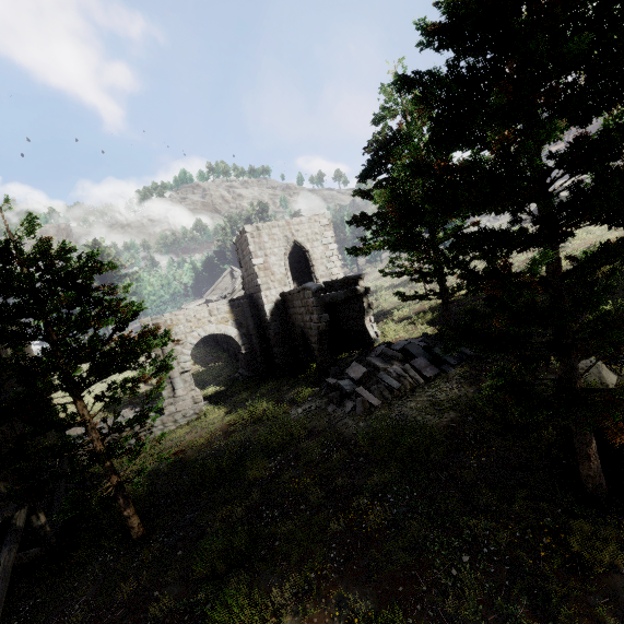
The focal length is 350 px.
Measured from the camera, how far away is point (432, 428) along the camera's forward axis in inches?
389

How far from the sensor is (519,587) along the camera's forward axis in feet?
16.5

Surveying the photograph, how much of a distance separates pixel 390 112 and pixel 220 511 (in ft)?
49.7

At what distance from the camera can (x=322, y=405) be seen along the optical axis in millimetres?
14839

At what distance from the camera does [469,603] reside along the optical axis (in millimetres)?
4999

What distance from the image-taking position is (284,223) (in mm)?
23044

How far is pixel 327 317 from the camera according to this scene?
17378 mm

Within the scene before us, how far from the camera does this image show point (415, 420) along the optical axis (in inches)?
382

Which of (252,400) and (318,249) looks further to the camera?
(318,249)

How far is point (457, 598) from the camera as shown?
5.26 meters

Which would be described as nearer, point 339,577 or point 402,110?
point 339,577

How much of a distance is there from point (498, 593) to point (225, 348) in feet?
106

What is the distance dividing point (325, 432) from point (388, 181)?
1121cm

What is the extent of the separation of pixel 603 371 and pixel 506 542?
19.9ft

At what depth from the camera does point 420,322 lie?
2037 cm

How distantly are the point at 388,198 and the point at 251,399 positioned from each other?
1636 cm

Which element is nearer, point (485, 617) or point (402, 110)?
point (485, 617)

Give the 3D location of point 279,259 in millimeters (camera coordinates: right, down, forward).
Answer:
(-2094, -3358, 22844)

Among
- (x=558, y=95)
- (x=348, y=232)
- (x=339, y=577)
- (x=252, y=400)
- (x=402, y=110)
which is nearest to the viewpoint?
(x=558, y=95)

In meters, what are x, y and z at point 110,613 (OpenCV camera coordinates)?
(-4.59, 6.90, 7.86)

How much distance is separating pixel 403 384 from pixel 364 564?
754cm

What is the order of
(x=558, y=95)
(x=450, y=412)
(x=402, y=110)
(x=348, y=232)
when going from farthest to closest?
(x=348, y=232)
(x=402, y=110)
(x=450, y=412)
(x=558, y=95)

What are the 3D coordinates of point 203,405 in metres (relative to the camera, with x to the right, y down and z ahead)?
(-6.32, 5.53, 20.49)
